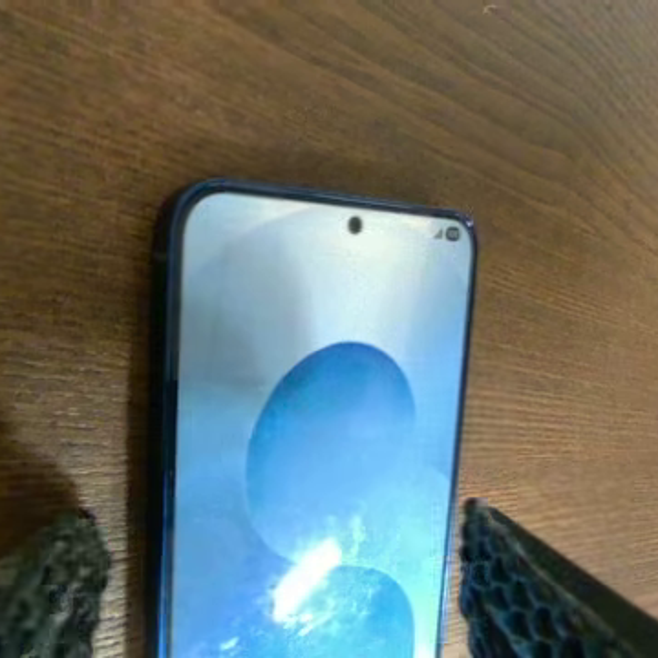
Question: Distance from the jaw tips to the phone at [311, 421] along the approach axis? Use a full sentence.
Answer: The forward distance from the fingertips along the approach axis to the phone at [311, 421] is 2.4 centimeters.

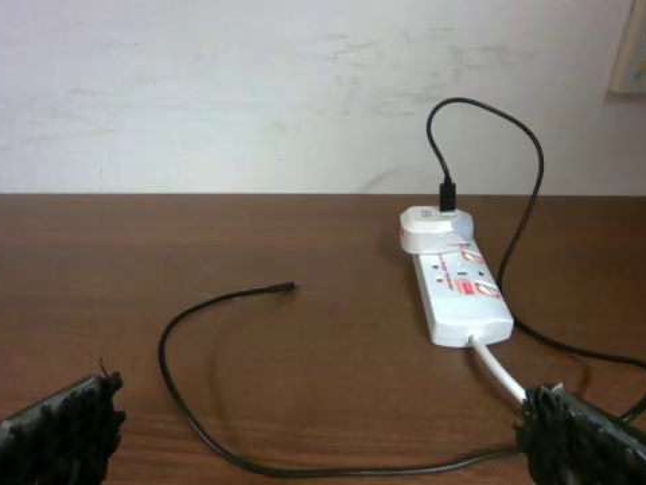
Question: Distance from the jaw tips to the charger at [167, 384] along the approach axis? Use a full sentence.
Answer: The forward distance from the fingertips along the approach axis to the charger at [167, 384] is 17.5 centimeters.

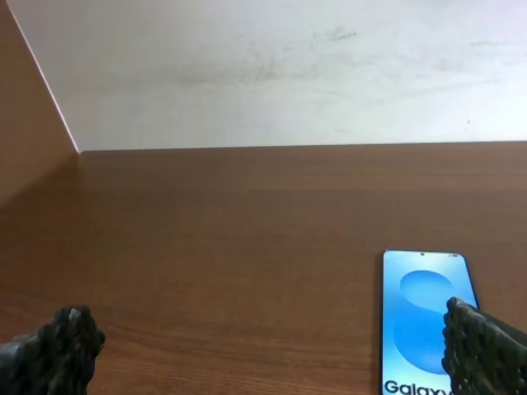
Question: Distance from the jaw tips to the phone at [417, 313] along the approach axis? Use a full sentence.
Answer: The forward distance from the fingertips along the approach axis to the phone at [417, 313] is 15.1 centimeters.

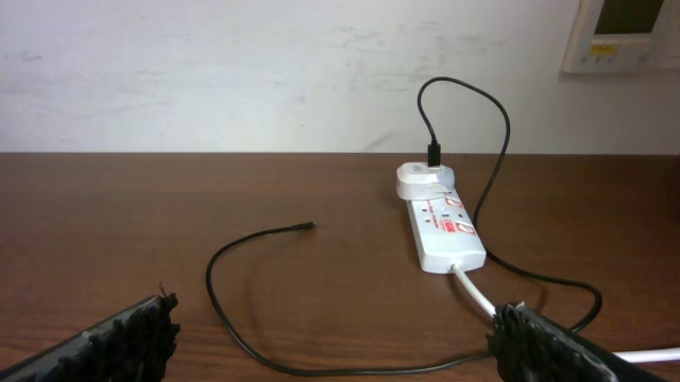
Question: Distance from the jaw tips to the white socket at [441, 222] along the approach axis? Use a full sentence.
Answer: The forward distance from the fingertips along the approach axis to the white socket at [441, 222] is 26.2 centimeters.

